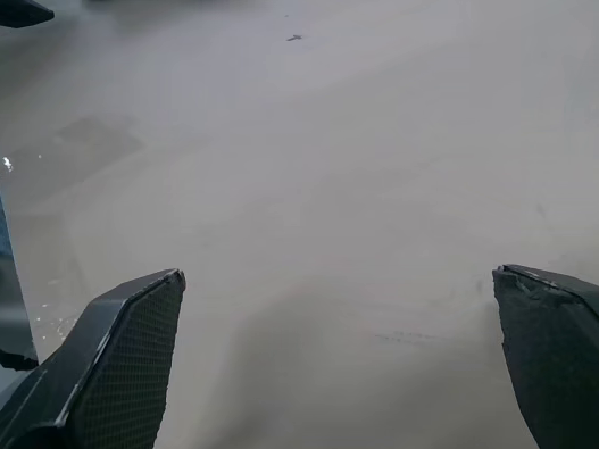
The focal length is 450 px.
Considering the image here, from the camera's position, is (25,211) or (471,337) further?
(25,211)

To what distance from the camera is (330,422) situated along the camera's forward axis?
105 mm

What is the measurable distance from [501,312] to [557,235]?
0.176 feet

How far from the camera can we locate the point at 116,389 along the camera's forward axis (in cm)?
6.4

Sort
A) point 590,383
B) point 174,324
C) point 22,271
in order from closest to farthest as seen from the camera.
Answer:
point 590,383, point 174,324, point 22,271

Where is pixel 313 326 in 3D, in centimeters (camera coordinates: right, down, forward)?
(0.4, 2.9, 12.6)

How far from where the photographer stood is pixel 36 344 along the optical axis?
0.477 feet

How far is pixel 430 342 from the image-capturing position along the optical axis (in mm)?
114

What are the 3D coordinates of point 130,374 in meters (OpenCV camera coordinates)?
(-0.026, 0.023, 0.069)

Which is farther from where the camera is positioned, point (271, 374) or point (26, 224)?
point (26, 224)

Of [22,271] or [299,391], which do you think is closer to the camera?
[299,391]

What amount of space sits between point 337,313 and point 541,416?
6.1 centimetres

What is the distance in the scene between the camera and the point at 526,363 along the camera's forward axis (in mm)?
82

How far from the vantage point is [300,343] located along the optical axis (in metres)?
0.123

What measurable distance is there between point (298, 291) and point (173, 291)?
0.049 metres

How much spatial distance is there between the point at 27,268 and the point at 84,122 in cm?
10.8

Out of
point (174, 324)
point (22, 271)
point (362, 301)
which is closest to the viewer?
point (174, 324)

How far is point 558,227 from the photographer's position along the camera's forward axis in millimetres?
134

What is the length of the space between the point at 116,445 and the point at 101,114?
228 millimetres

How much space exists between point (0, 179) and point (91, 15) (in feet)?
0.667

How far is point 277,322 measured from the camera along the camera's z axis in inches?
5.07

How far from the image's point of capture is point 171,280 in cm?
9.3

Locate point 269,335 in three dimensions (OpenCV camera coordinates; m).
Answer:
(-0.008, 0.032, 0.126)
